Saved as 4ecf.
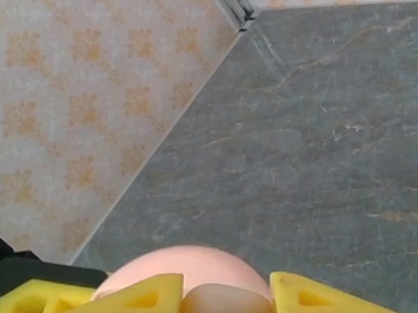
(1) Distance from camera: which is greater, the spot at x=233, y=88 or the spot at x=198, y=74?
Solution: the spot at x=198, y=74
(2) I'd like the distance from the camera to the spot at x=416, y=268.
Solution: roughly 0.429 m
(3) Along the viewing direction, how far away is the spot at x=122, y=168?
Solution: roughly 0.824 m
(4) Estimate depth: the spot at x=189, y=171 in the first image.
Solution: roughly 0.683 m
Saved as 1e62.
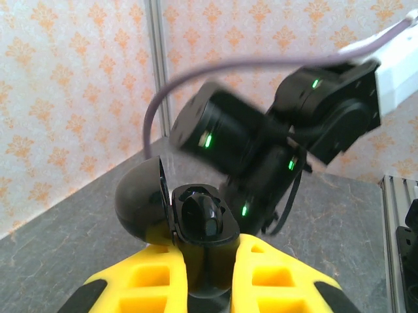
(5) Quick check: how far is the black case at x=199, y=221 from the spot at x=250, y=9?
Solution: roughly 0.740 m
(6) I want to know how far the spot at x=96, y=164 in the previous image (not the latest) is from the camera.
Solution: roughly 0.793 m
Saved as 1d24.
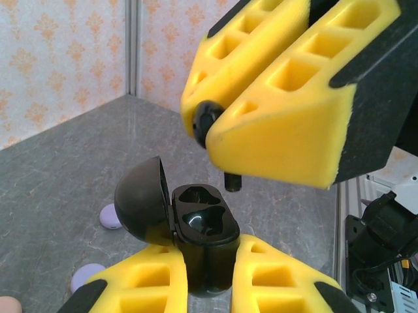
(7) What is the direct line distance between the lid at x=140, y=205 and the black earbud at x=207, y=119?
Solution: roughly 0.031 m
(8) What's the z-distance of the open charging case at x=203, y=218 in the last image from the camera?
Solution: roughly 0.091 m
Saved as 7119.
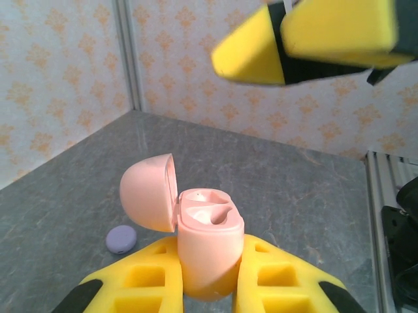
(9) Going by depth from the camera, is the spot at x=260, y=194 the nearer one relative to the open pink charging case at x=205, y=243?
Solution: no
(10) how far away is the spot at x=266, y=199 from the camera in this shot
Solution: roughly 0.515 m
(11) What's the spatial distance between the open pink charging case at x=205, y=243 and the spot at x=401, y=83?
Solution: roughly 0.680 m
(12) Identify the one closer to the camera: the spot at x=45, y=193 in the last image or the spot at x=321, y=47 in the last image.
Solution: the spot at x=321, y=47 in the last image
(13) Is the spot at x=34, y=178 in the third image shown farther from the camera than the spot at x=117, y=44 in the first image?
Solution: no
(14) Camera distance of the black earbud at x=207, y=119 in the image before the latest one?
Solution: roughly 0.074 m
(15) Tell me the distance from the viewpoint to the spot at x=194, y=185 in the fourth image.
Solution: roughly 0.548 m
